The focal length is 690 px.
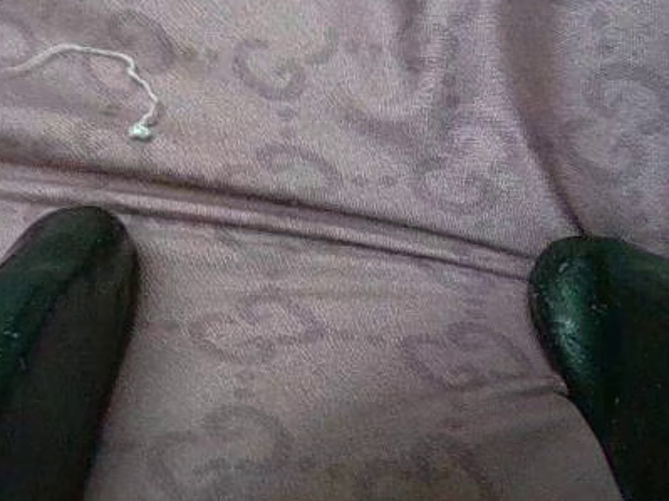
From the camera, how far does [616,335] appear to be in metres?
0.084

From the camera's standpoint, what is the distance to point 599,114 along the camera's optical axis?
0.096 metres

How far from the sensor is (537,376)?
9.6 cm

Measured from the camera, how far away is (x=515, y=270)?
0.103 metres

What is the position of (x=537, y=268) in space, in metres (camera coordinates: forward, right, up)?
(0.099, 0.029, -0.003)

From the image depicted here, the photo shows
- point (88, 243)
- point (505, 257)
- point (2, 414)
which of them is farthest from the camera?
point (505, 257)

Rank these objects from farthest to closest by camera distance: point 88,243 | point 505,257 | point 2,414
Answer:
point 505,257, point 88,243, point 2,414

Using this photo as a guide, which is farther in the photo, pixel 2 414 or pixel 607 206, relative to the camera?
pixel 607 206

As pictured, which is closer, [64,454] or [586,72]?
[64,454]

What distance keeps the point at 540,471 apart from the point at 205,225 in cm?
5.7

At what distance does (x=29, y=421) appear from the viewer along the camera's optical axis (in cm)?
6.5

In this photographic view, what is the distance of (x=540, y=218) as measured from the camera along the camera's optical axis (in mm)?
102

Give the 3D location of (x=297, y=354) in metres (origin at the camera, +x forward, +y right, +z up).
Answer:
(0.093, -0.005, -0.014)

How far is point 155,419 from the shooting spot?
8.8cm

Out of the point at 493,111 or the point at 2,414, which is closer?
the point at 2,414

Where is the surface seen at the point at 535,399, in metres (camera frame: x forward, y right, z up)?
(0.094, 0.027, -0.020)

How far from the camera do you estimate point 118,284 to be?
9.0 centimetres

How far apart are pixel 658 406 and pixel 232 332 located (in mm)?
53

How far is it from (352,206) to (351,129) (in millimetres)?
12

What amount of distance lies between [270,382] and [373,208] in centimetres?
2.9

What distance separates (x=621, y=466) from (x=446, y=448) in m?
0.020

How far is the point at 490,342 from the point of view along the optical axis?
0.320 ft
